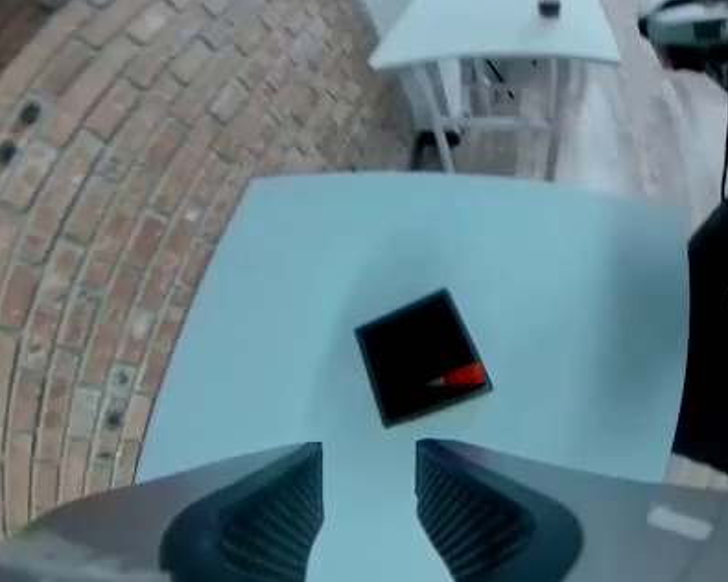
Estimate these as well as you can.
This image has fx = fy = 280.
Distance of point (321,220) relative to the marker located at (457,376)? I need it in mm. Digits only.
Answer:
309
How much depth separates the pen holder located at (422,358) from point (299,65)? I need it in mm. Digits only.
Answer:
312
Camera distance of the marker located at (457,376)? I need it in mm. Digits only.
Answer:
269
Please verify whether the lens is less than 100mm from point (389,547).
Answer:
no
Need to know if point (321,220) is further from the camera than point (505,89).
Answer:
no
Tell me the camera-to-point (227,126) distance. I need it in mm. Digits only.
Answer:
499
